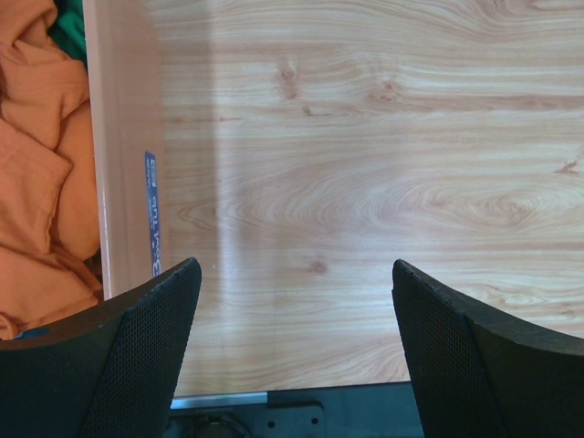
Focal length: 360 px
Please report the left/right offset of the cloth at (49, 227) from the gripper. (in centimeters) A rough figure will do.
left: 17
The cloth at (49, 227) is how far from the camera? (in centimeters) A rough figure will do. Leave out the unit.
24
